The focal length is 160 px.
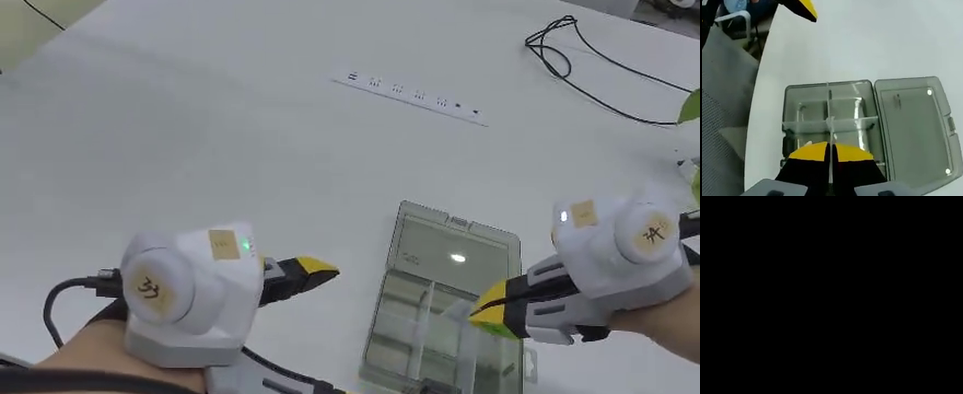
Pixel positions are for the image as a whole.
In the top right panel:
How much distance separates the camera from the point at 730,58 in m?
0.23

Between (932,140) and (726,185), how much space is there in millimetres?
311

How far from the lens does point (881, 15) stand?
32.9cm

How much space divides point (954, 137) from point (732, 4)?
1.12 m

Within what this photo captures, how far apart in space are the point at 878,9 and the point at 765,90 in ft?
1.08

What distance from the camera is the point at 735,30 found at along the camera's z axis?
82.8 centimetres

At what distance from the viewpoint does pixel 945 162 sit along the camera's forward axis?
6.38 inches

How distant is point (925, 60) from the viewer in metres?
0.26

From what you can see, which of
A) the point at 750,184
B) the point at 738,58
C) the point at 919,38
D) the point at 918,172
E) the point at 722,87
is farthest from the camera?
the point at 919,38

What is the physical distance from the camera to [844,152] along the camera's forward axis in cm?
10.1

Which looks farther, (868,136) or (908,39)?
(908,39)

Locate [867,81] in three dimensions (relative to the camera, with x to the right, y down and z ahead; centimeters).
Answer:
(4.6, -2.0, 19.9)

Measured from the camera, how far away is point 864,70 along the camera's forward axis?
10.35 inches

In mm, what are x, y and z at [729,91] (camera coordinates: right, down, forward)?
(-181, -6, 232)

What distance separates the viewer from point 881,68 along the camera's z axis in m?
0.26

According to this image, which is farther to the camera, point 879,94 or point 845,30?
point 845,30

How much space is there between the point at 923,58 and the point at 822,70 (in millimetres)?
199
